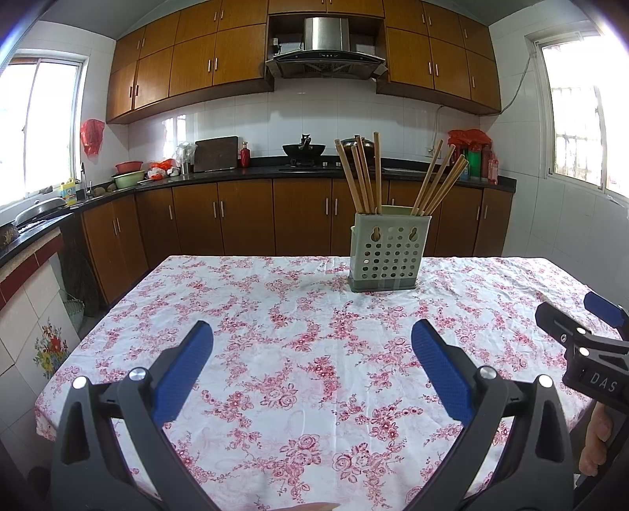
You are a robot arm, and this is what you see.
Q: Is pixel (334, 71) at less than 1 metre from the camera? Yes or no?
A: No.
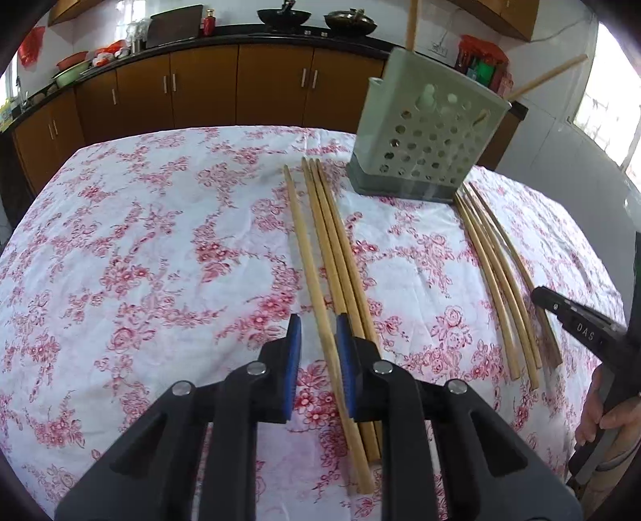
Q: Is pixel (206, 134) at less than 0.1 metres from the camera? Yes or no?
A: No.
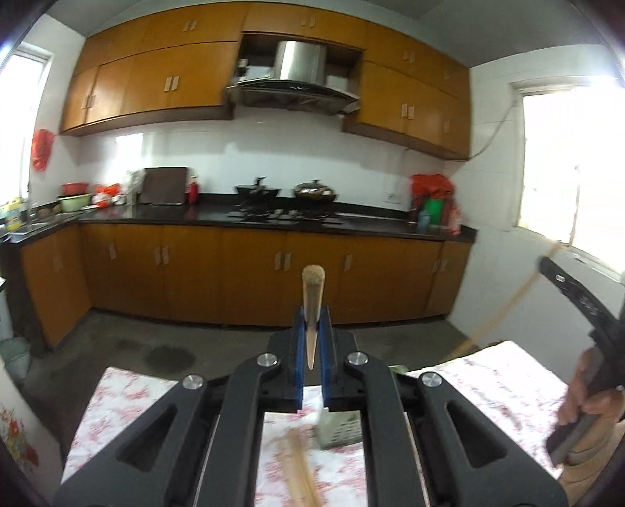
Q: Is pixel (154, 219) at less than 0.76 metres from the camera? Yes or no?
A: No.
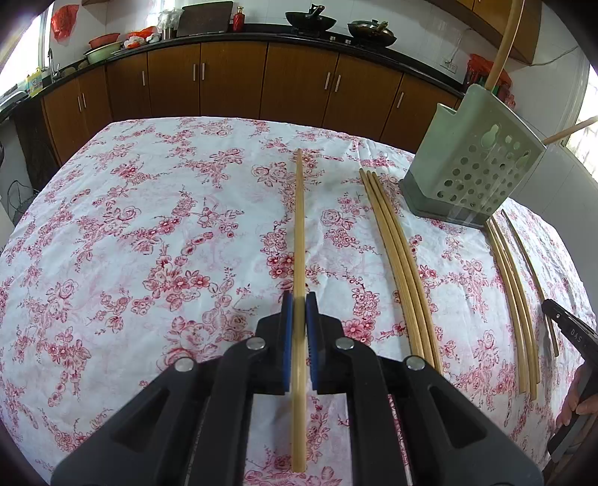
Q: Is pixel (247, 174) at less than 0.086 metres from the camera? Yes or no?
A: No.
